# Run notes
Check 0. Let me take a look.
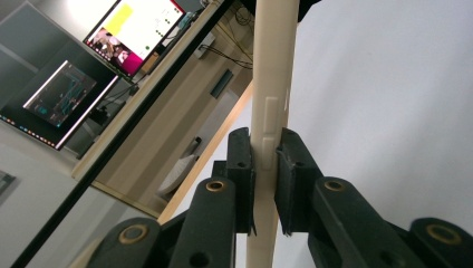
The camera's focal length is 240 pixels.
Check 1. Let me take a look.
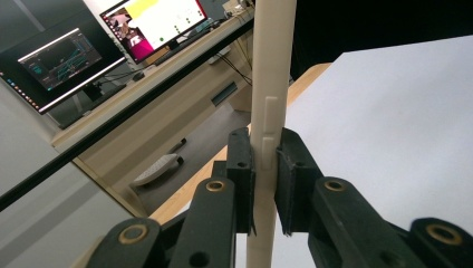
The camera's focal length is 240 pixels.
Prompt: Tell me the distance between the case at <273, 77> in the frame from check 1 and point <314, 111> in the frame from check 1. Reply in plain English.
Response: Close to 0.40 m.

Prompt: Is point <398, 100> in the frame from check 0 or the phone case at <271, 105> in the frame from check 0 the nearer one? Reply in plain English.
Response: That would be the phone case at <271, 105> in the frame from check 0.

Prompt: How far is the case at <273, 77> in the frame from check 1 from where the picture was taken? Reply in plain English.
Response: It's about 0.08 m away.

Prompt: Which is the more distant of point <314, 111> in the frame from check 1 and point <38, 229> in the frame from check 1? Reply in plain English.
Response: Point <38, 229> in the frame from check 1 is further.

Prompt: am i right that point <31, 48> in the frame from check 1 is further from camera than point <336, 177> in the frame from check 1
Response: Yes.

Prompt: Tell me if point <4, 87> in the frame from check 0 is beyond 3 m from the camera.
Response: No.

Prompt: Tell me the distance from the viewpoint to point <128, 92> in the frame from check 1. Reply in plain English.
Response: Estimated at 1.28 m.

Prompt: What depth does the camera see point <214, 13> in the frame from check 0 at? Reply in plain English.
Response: 1.17 m or so.

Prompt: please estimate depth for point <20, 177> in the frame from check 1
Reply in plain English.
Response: Roughly 1.08 m.

